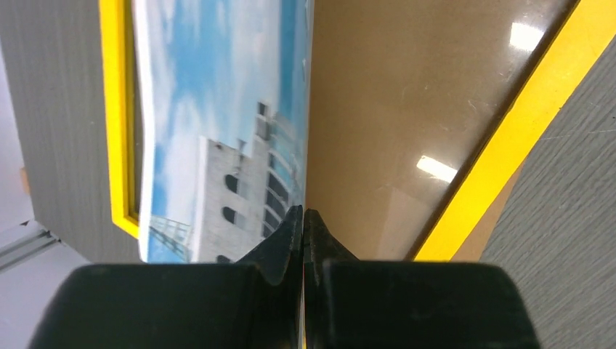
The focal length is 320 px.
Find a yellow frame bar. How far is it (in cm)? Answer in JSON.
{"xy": [582, 39], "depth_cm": 14.3}
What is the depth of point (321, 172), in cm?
25.3
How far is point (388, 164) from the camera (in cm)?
22.7
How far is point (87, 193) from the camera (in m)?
0.431
